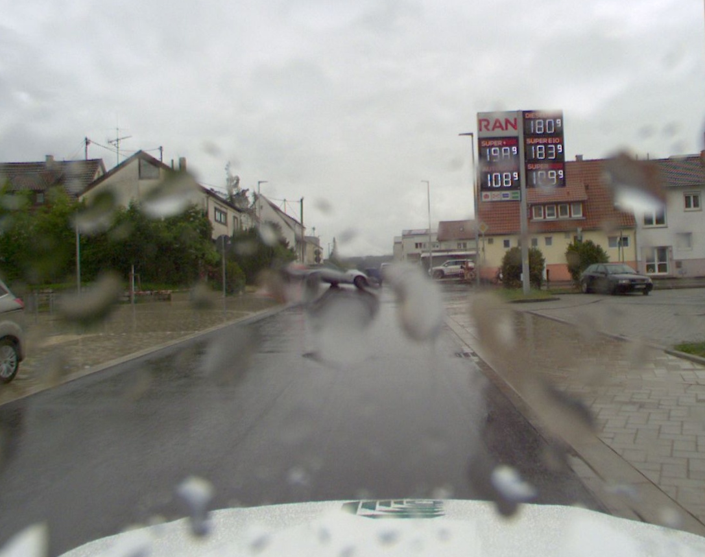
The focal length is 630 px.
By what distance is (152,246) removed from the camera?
3867 cm

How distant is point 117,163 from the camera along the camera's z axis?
4368 cm

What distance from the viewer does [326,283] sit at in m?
31.8

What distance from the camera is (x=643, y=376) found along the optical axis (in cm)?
793

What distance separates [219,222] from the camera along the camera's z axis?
158ft

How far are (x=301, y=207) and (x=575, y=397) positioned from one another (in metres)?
66.5

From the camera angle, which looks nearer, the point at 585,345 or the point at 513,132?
the point at 585,345

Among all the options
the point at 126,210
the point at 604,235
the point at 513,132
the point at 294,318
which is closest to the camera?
the point at 513,132

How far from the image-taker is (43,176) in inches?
2104

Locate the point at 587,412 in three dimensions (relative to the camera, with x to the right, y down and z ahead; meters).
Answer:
(2.41, 1.35, 6.36)

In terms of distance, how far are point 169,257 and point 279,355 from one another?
29.7 m

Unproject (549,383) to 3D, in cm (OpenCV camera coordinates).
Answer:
(248, 130, 782)

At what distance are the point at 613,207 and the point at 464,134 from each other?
21.8 metres

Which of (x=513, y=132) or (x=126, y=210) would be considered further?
(x=126, y=210)

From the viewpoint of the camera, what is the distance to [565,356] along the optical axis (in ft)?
32.1

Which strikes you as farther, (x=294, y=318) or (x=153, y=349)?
(x=294, y=318)

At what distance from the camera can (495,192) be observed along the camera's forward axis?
81.4 ft

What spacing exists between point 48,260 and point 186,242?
8972 mm

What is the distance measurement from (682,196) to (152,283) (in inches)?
1478

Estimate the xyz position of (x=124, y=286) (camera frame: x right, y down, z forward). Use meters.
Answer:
(-13.33, 0.42, 37.71)

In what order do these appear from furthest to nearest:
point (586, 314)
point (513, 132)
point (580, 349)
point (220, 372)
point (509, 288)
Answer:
point (509, 288)
point (513, 132)
point (586, 314)
point (580, 349)
point (220, 372)

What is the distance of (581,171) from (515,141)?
1116 inches

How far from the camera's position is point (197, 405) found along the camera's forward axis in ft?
23.6
